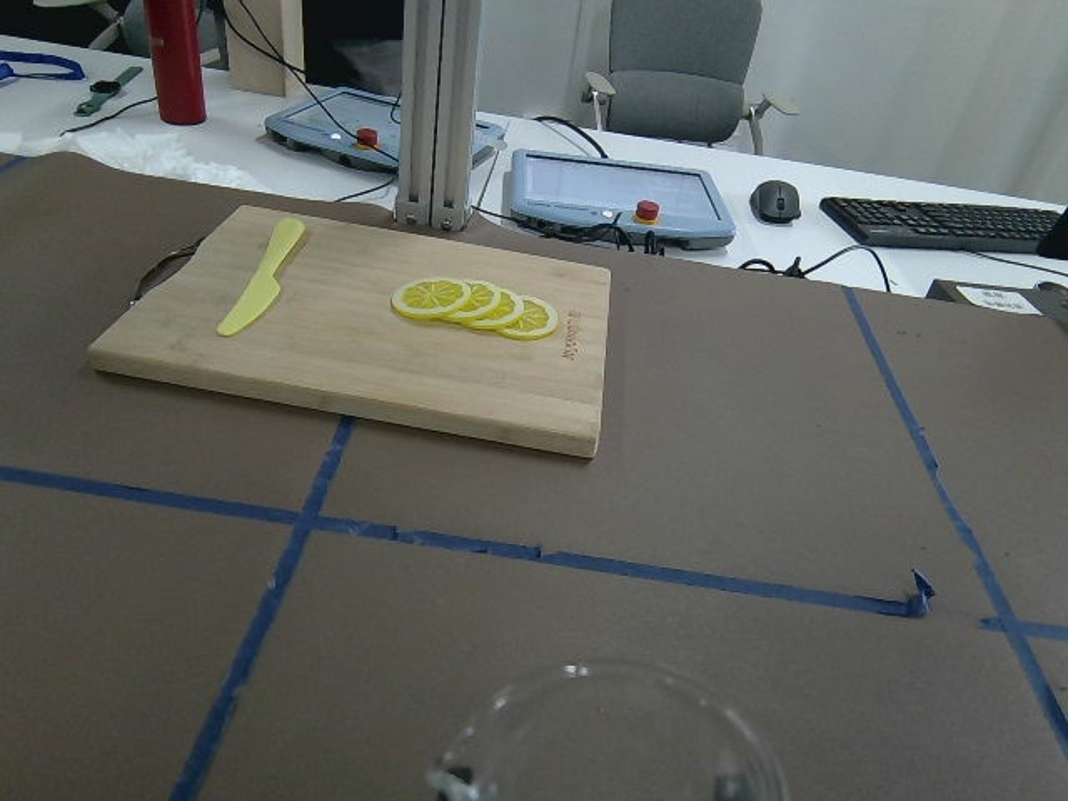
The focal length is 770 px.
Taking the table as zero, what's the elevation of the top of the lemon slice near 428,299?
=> The top of the lemon slice near 428,299 is 0.030 metres above the table.
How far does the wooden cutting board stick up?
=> The wooden cutting board stands 0.020 metres high.
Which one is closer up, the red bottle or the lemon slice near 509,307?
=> Between the lemon slice near 509,307 and the red bottle, the nearer to the camera turns out to be the lemon slice.
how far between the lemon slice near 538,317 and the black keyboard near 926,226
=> The distance of the lemon slice near 538,317 from the black keyboard near 926,226 is about 0.833 metres.
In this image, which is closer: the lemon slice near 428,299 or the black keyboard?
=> Between the lemon slice near 428,299 and the black keyboard, the one that comes first in depth is the lemon slice.
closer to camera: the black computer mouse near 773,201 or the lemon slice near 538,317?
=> Depth-wise, of the black computer mouse near 773,201 and the lemon slice near 538,317, the nearer is the lemon slice.
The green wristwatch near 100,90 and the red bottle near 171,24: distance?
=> The straight-line distance between the green wristwatch near 100,90 and the red bottle near 171,24 is 0.223 metres.
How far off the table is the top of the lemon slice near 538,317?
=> The top of the lemon slice near 538,317 is 0.023 metres above the table.
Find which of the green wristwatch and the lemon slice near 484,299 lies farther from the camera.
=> From the camera's viewpoint, the farther of the green wristwatch and the lemon slice near 484,299 is the green wristwatch.
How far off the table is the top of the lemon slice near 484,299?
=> The top of the lemon slice near 484,299 is 0.030 metres above the table.
